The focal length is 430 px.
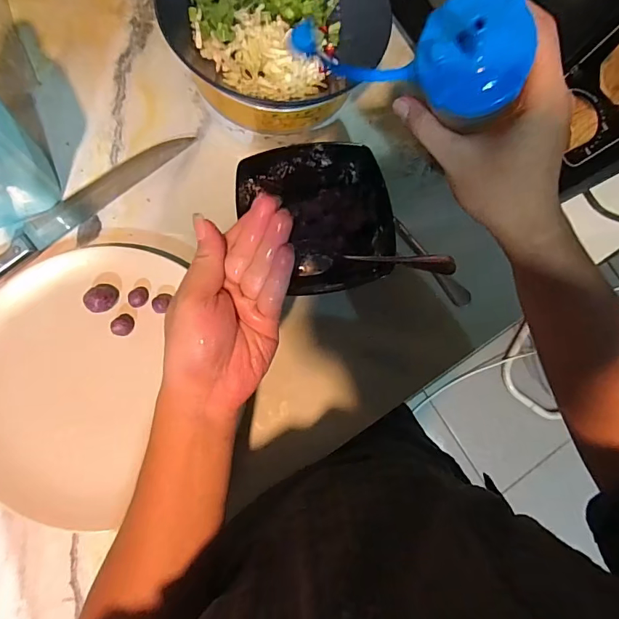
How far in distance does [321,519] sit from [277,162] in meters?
0.31

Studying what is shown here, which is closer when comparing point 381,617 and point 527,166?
point 381,617

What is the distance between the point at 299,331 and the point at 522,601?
11.62 inches

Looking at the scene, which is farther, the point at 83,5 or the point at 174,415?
the point at 83,5

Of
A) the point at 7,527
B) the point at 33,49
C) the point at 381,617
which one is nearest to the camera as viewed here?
the point at 381,617

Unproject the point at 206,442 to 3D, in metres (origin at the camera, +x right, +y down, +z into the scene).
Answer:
(-0.069, 0.089, 0.289)

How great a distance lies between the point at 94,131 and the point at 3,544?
15.86 inches

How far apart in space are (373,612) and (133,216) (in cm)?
39.5

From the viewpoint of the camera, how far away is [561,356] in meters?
0.32

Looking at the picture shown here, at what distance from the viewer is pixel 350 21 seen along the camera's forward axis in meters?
0.40

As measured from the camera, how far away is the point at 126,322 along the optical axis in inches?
16.19

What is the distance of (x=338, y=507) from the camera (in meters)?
0.31

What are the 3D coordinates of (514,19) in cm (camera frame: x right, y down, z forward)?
(10.3, -14.5, 21.7)

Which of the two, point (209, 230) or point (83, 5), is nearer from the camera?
point (209, 230)

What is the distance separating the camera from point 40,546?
0.39m

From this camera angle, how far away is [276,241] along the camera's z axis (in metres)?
0.27

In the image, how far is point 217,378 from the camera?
0.28 m

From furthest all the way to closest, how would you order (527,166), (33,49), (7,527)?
(33,49) > (7,527) > (527,166)

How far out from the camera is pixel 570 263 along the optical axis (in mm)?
281

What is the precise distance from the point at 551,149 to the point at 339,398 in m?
0.28

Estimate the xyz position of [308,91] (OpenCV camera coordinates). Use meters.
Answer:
(-0.001, -0.191, 0.380)

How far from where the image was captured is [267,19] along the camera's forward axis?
1.259 ft

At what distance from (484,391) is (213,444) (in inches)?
45.91
